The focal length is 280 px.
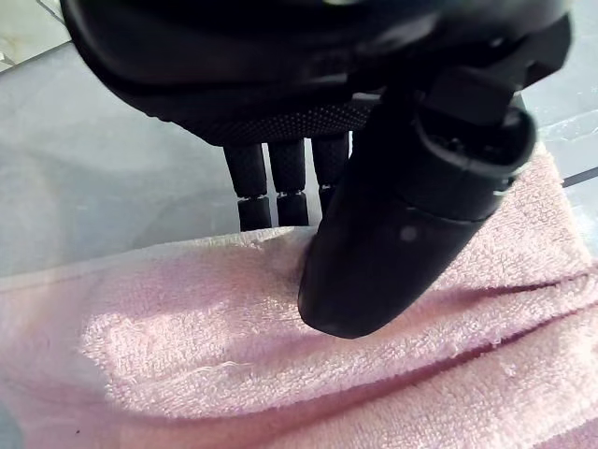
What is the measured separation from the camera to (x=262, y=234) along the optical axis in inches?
4.27

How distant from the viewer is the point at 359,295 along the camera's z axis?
0.073 meters

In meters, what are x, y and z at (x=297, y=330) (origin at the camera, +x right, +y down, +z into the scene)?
(-0.005, 0.034, 0.102)

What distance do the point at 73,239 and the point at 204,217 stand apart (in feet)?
0.302

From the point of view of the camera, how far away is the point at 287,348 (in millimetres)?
103

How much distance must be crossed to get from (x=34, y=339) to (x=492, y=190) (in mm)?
187

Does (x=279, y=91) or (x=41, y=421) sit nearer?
(x=279, y=91)

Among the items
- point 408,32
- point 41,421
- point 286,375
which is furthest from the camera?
point 41,421

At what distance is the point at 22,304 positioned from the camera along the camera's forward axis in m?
0.141

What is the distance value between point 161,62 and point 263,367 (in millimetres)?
97

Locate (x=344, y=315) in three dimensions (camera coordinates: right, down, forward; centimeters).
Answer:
(0.9, 2.2, 7.9)

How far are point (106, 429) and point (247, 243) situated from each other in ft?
0.380

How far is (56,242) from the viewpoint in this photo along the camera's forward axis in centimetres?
19.6

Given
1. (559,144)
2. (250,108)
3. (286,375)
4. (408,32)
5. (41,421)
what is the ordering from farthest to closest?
(559,144)
(41,421)
(286,375)
(250,108)
(408,32)

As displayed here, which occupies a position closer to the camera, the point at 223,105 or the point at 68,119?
the point at 223,105

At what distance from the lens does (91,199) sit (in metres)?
0.200

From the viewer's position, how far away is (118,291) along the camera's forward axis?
0.110m

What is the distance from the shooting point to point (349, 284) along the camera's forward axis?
0.072m

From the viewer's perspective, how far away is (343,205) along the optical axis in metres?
0.065

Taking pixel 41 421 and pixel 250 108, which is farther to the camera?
pixel 41 421

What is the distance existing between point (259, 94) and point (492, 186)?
0.156ft

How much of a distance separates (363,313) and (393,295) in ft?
0.036

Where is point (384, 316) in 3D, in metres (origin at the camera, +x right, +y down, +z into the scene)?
(0.019, 0.021, 0.076)
